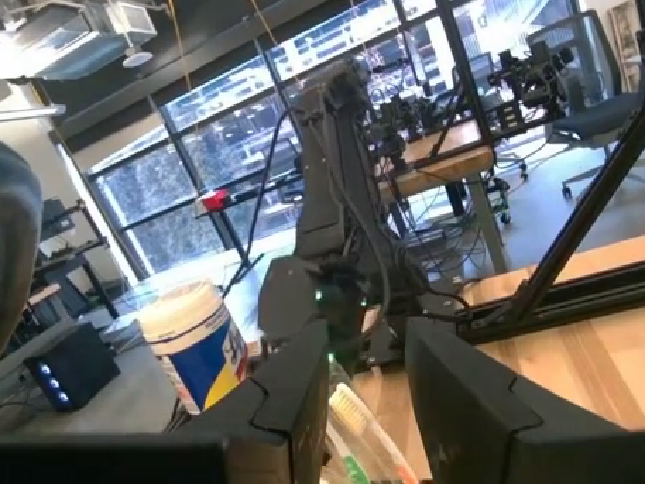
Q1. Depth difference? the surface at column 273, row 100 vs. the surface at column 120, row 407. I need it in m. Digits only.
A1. 1.59

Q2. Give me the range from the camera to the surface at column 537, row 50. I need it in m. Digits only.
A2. 1.73

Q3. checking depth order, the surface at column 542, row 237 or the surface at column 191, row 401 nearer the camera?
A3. surface at column 191, row 401

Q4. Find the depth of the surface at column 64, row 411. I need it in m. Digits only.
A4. 3.26

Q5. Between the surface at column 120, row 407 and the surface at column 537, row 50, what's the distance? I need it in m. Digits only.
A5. 3.07

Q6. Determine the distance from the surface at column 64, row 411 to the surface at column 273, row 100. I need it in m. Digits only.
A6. 3.23

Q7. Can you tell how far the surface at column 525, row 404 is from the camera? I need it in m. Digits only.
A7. 0.06

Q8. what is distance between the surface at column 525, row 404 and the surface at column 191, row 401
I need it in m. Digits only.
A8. 0.57

